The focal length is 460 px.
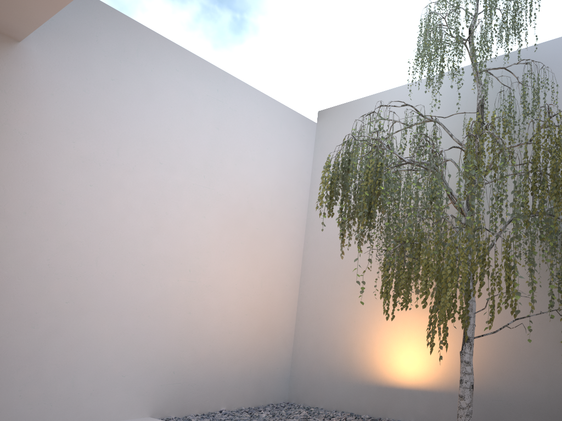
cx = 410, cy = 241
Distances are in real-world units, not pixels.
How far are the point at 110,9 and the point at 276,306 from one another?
9.84ft

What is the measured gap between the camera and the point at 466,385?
3.28 m

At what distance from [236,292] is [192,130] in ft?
5.16

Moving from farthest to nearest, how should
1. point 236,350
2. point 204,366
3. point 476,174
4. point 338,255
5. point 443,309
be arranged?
point 338,255 → point 236,350 → point 204,366 → point 476,174 → point 443,309

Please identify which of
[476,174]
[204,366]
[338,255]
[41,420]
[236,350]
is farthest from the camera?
[338,255]

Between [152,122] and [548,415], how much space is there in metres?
4.03

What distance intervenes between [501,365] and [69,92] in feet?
12.9

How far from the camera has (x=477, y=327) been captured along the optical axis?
394 cm

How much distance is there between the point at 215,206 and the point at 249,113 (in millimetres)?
1088

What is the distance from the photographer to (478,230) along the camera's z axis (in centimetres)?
242

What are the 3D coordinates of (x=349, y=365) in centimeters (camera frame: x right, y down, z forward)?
(-59, 124, 460)

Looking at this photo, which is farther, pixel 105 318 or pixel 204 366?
pixel 204 366

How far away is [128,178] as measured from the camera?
3707mm

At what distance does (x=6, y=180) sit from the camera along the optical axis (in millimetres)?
3058

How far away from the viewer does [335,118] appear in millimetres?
5417

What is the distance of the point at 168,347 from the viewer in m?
3.90

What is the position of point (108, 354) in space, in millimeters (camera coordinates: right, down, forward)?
(-2285, 863, 3511)

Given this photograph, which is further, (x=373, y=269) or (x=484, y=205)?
(x=373, y=269)

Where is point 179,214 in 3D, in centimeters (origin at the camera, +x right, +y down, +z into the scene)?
(-204, -24, 405)

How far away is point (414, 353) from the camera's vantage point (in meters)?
4.22

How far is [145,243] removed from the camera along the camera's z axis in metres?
3.79

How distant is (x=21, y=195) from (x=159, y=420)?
1.93 meters
